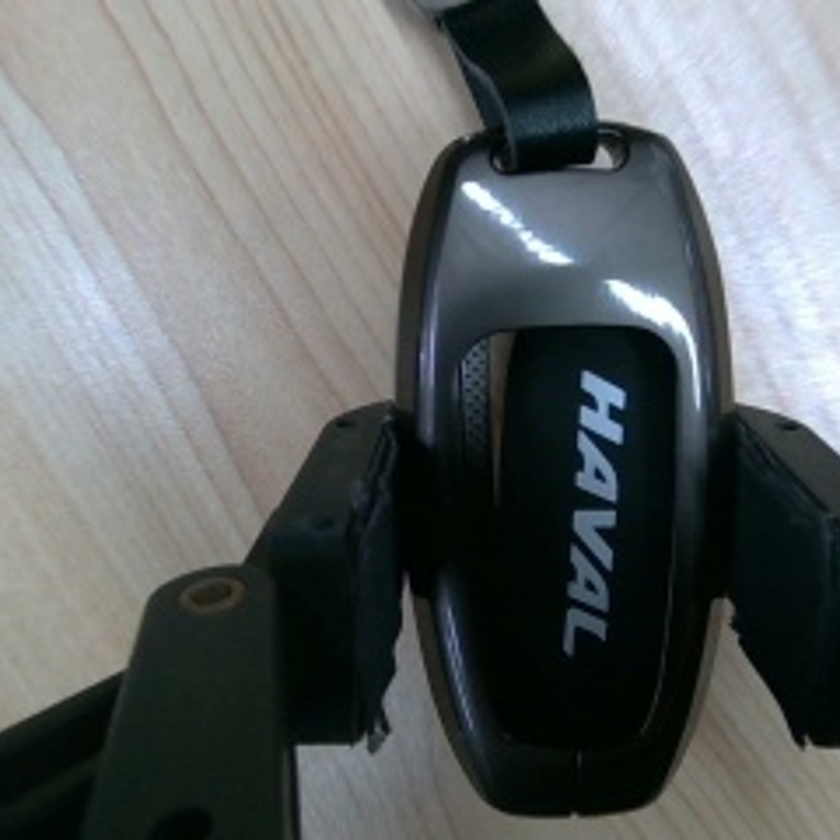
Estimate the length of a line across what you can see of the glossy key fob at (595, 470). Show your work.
Actual size ≈ 3.3 cm
Edges: (407, 470), (712, 470)
Size in the image = 712 − 407 = 305 px
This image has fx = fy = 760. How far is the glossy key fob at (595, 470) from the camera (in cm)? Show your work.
Distance = focal length × actual size / size in the image = 760 × 3.3 / 305 = 8.2 cm
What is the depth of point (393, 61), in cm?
11.0
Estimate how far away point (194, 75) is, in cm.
11.3
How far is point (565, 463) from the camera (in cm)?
8.1
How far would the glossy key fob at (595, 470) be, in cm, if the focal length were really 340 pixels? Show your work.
Distance = focal length × actual size / size in the image = 340 × 3.3 / 305 = 3.7 cm
